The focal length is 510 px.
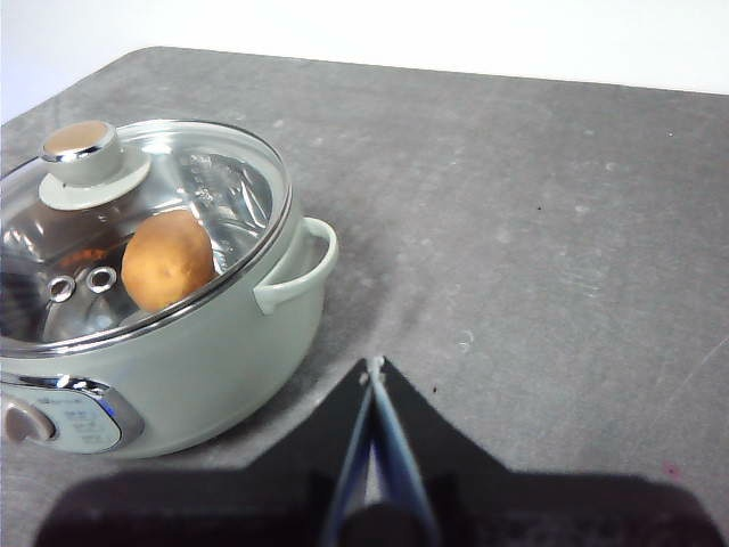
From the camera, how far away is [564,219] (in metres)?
0.503

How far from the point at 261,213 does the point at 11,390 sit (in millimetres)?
209

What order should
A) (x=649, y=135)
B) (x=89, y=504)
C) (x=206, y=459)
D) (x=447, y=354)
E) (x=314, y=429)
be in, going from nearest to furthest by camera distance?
1. (x=89, y=504)
2. (x=314, y=429)
3. (x=206, y=459)
4. (x=447, y=354)
5. (x=649, y=135)

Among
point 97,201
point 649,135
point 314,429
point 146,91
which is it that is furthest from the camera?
point 146,91

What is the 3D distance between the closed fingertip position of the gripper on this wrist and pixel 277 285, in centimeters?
18.6

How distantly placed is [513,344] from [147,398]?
0.264m

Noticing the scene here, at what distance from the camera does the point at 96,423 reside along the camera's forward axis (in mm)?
303

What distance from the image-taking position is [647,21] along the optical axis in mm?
617

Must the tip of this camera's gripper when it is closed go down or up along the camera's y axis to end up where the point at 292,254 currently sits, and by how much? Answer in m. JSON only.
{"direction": "up", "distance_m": 0.037}

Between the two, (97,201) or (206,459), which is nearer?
(97,201)

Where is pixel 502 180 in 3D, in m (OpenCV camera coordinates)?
(0.141, -0.099, 0.559)

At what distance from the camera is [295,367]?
380 millimetres

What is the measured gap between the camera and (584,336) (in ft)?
1.324

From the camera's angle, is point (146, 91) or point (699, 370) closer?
point (699, 370)

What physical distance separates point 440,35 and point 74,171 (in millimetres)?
579

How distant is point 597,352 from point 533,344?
4.6 centimetres

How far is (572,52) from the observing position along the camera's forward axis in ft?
2.234

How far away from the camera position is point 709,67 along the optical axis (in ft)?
2.049

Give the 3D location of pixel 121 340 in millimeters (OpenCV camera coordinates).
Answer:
(-135, 37, 276)

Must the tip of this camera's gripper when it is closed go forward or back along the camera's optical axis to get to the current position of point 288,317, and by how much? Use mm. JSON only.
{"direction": "forward", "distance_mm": 212}

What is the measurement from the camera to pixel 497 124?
642mm

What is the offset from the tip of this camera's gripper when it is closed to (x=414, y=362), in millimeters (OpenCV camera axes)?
(32, 46, 270)

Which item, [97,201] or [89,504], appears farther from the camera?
[97,201]

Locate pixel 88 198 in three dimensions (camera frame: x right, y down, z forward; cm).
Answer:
(-17.3, -4.4, 31.4)

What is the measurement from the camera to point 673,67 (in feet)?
2.102

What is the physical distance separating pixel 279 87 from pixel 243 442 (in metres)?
0.584

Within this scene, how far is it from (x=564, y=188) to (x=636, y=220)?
0.258ft
